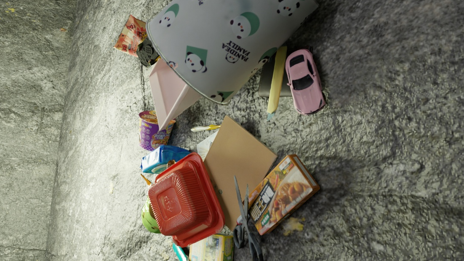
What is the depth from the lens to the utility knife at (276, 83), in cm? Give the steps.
Opposite edges: (282, 46), (270, 119)
True size across the line of sight: about 14.2 cm
Size in pixels = sqrt((282 - 270)^2 + (119 - 46)^2) = 74 px
Focal length: about 390 px
Depth = focal length * true size / size in pixels = 390 * 14.2 / 74 = 74.8 cm
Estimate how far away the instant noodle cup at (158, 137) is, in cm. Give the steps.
Opposite edges: (152, 110), (152, 151)
True size across the line of sight: about 12.1 cm
Size in pixels = 151 - 110 = 41 px
Depth = focal length * true size / size in pixels = 390 * 12.1 / 41 = 115.1 cm
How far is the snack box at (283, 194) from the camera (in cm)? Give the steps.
Opposite edges: (250, 217), (307, 169)
True size across the line of sight: about 13.4 cm
Size in pixels = sqrt((307 - 250)^2 + (217 - 169)^2) = 75 px
Depth = focal length * true size / size in pixels = 390 * 13.4 / 75 = 69.7 cm
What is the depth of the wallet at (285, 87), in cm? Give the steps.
Opposite edges: (259, 95), (312, 47)
True size across the line of sight: about 14.1 cm
Size in pixels = sqrt((312 - 259)^2 + (95 - 47)^2) = 72 px
Depth = focal length * true size / size in pixels = 390 * 14.1 / 72 = 76.4 cm
